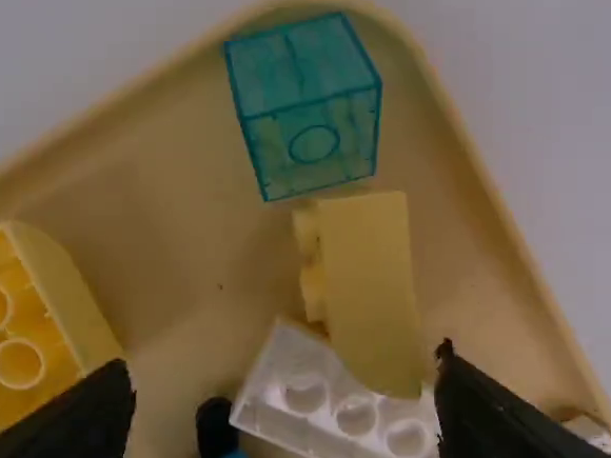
Any idea how wide the pale yellow block located at [371, 279] is? 0.026 metres
Which is closer to the camera if you compare the white brick located at [306, 396] and the pale yellow block located at [371, 279]? the pale yellow block
Actual length of the pale yellow block located at [371, 279], please. 0.044 metres
What is the true 3D distance from the pale yellow block located at [371, 279] to the white brick located at [306, 396]? 0.044 metres
